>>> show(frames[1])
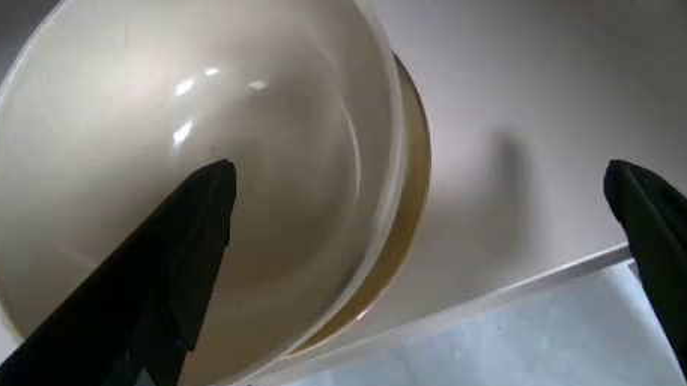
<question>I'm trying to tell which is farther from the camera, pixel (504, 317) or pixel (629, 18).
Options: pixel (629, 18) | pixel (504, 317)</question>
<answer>pixel (504, 317)</answer>
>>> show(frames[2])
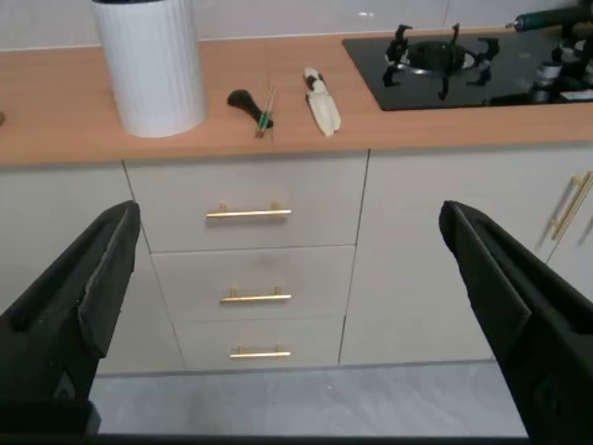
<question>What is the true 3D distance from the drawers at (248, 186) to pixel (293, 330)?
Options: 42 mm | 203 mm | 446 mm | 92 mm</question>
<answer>446 mm</answer>
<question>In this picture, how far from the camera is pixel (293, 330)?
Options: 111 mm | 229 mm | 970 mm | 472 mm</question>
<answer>970 mm</answer>
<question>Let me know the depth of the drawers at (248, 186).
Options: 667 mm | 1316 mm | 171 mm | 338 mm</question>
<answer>667 mm</answer>
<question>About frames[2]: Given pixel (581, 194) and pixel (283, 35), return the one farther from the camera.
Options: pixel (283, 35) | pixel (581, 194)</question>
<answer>pixel (283, 35)</answer>
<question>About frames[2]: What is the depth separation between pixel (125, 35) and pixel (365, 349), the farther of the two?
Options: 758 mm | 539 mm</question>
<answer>539 mm</answer>
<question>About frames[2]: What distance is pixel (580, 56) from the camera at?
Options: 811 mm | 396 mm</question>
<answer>811 mm</answer>
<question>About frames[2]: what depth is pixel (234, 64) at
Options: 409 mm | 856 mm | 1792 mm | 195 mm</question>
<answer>856 mm</answer>
